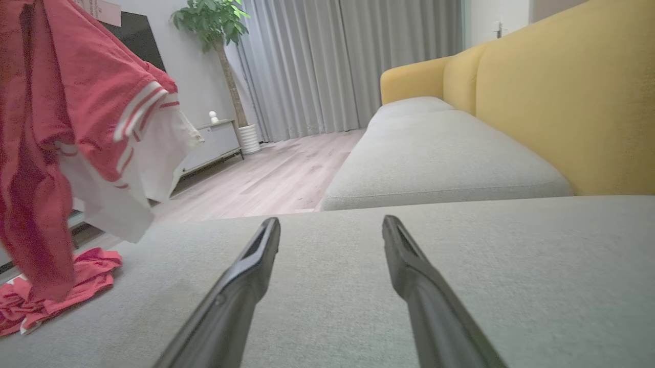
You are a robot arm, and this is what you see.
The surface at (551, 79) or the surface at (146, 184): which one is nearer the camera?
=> The surface at (146, 184).
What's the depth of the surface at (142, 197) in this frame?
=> Roughly 25.0 cm.
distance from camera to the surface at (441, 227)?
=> Roughly 33.2 cm.
